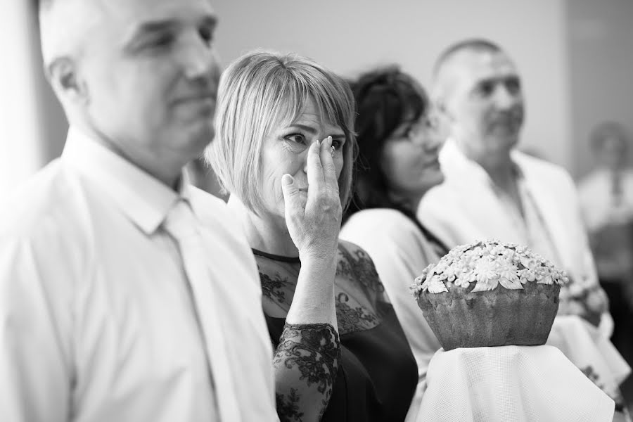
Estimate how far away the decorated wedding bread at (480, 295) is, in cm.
198.1
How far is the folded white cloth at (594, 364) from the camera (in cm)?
237.8
